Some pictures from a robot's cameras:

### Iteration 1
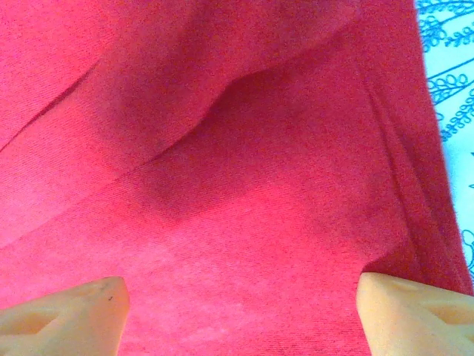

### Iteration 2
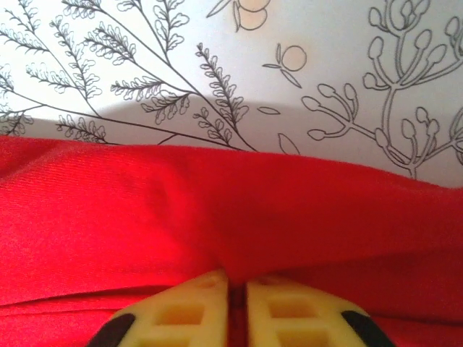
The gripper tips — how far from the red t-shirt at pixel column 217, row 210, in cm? 2.7 cm
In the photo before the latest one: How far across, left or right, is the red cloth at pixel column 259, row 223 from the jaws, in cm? 0.6 cm right
